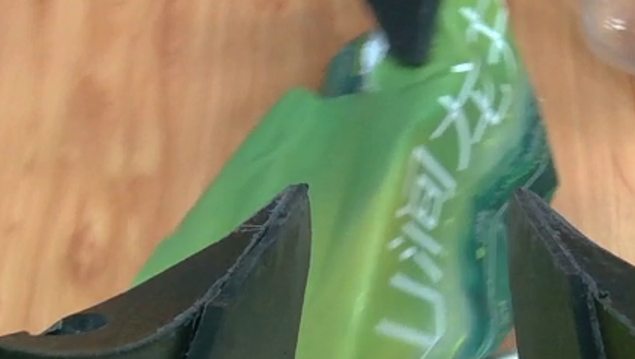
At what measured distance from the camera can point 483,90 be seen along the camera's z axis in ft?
0.869

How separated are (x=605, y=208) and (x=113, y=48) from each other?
381 millimetres

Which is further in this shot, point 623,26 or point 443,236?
point 623,26

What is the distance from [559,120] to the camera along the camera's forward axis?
0.428 m

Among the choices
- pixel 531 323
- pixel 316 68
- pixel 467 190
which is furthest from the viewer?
pixel 316 68

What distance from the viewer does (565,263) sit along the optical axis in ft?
0.316

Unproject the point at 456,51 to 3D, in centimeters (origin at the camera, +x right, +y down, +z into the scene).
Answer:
(5.7, -5.2, 26.0)

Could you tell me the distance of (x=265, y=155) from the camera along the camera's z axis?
0.287 metres

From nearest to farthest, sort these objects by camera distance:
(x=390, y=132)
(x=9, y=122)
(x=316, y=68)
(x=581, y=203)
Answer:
(x=390, y=132) < (x=581, y=203) < (x=316, y=68) < (x=9, y=122)

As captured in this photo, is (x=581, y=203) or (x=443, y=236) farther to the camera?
(x=581, y=203)

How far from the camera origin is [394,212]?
24.1cm

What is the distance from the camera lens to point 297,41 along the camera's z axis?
0.488 metres

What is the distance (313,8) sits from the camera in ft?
1.618

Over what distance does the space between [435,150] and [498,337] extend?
0.099 meters

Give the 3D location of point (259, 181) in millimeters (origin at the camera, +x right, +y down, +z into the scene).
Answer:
(-23, 0, 281)

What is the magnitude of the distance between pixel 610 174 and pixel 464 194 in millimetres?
188

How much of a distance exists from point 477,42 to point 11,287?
1.221ft

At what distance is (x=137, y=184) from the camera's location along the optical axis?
0.483 metres

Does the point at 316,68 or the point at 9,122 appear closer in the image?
the point at 316,68

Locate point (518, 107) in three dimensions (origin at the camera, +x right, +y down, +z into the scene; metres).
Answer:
(0.092, -0.033, 0.287)

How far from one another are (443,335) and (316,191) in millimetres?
75

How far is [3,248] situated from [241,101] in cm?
19.2

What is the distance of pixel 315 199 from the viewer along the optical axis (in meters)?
0.255
